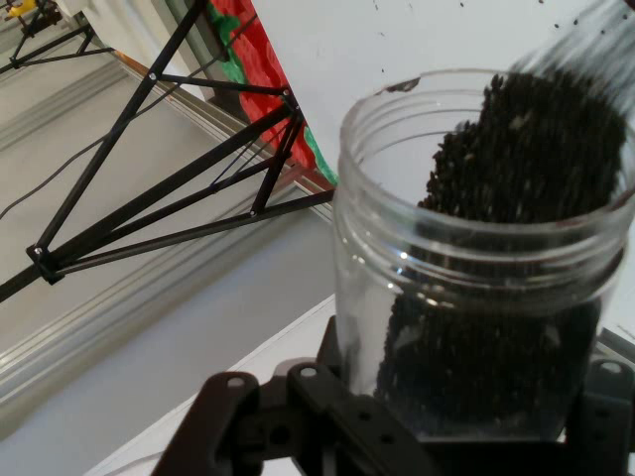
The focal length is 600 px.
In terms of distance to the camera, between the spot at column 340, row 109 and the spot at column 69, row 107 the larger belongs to the spot at column 69, row 107.
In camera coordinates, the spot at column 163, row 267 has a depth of 1055 mm.
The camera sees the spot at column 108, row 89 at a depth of 2310 mm.
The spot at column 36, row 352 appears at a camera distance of 1010 mm.
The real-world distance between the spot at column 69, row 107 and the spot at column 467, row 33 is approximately 2169 mm.
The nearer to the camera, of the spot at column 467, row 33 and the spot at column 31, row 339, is the spot at column 467, row 33.
